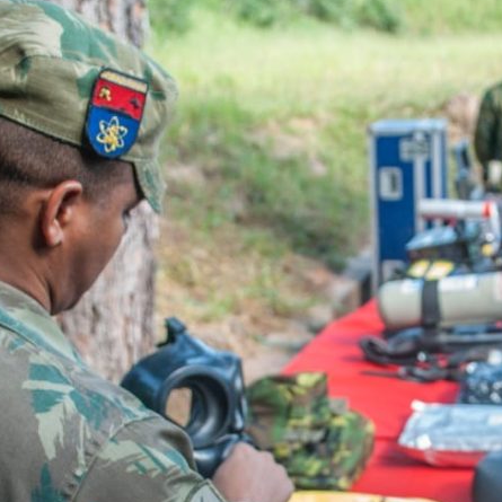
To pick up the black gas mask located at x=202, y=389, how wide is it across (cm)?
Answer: About 15.3 centimeters.
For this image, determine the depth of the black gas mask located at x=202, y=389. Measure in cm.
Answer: About 273.7 centimeters.
